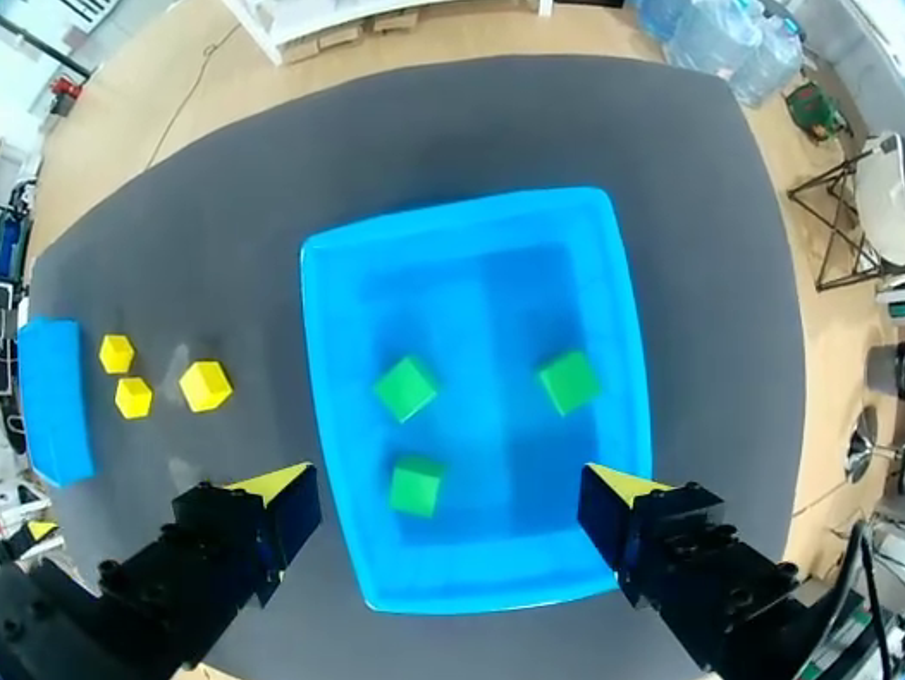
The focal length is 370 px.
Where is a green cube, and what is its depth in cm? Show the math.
Location: (406, 389)
Edges: (386, 403), (428, 371)
Span in the image = √((428 − 386)² + (403 − 371)²) = 53 px
Actual span ≈ 3.3 cm
Distance from the camera = focal length × actual span ÷ span in the image = 370 × 3.3 ÷ 53 = 23.0 cm
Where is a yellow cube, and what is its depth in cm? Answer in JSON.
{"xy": [203, 384], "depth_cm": 23.3}
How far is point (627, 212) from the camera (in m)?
0.237
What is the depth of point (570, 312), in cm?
23.5
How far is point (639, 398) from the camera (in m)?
0.168
